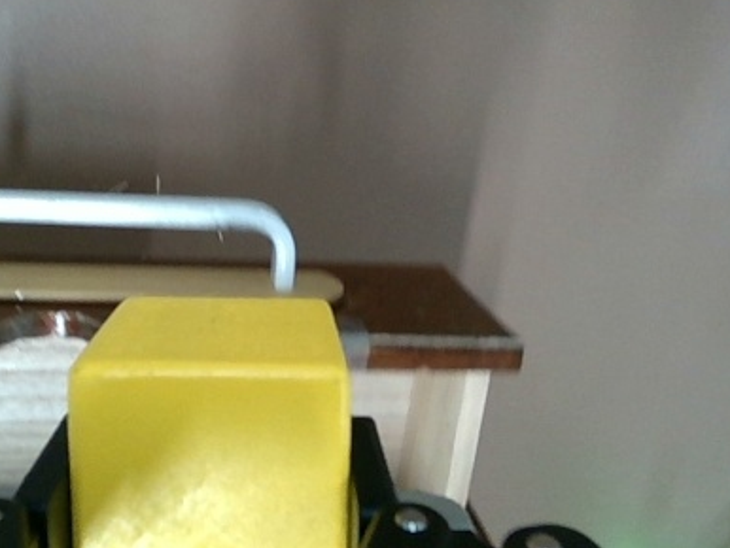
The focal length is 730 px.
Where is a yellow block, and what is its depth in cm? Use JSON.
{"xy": [210, 462], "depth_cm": 13.5}
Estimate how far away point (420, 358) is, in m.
0.261
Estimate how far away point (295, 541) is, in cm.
13.6
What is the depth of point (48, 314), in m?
0.254
